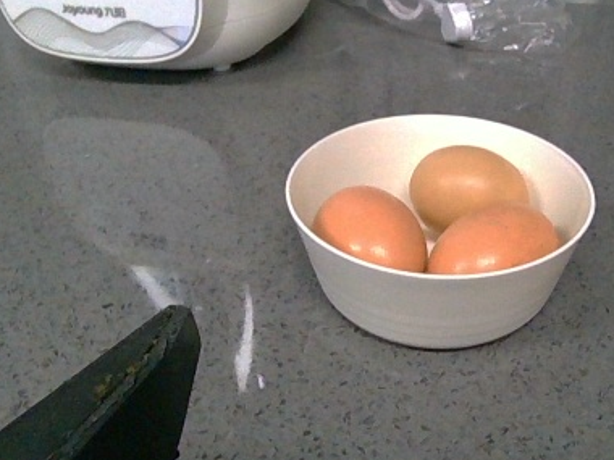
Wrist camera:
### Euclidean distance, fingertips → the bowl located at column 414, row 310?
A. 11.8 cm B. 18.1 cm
A

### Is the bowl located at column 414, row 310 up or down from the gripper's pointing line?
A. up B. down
B

